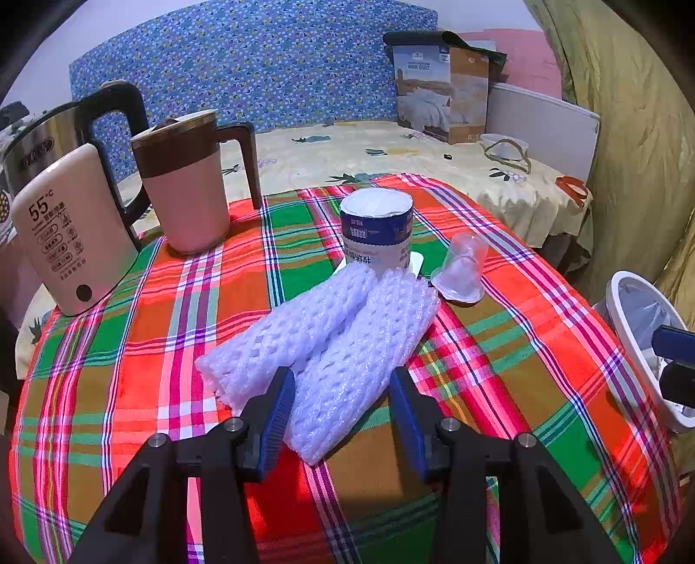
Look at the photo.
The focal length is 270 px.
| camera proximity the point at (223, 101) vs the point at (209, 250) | point at (209, 250) |
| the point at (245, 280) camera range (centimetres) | 20.1 |
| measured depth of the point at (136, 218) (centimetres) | 23.2 |
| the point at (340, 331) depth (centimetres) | 13.6 |
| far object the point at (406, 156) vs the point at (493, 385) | point at (406, 156) |
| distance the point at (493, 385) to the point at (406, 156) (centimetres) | 77.0 |
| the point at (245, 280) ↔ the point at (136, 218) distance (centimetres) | 18.9 |
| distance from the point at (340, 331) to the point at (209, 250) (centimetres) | 18.3 |
